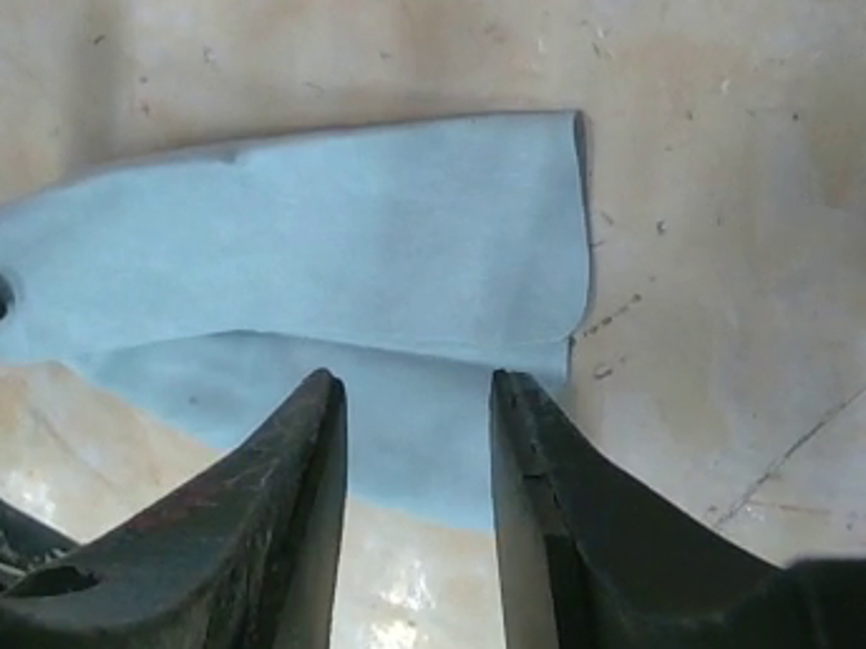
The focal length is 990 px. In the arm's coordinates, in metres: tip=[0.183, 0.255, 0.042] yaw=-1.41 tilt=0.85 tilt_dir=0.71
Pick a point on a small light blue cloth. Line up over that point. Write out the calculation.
Small light blue cloth: pixel (406, 260)
Spot straight below the gripper: (514, 343)
Gap right in the image ~ -0.021 m
Gap up in the image ~ 0.013 m
Image right, in the arm's axes = (cos(yaw), sin(yaw)) = (cos(-1.41), sin(-1.41)) = (0.160, -0.987)
Image up, in the arm's axes = (-sin(yaw), cos(yaw)) = (0.987, 0.160)
Move = gap right * image right + gap up * image up = -0.021 * (0.160, -0.987) + 0.013 * (0.987, 0.160) = (0.009, 0.023) m
New position = tip + move = (0.183, 0.255) + (0.009, 0.023) = (0.192, 0.278) m
Length of the move = sqrt(0.009**2 + 0.023**2) = 0.025 m
Lined up already (within 0.02 m)? 0.025 >= 0.02, so no
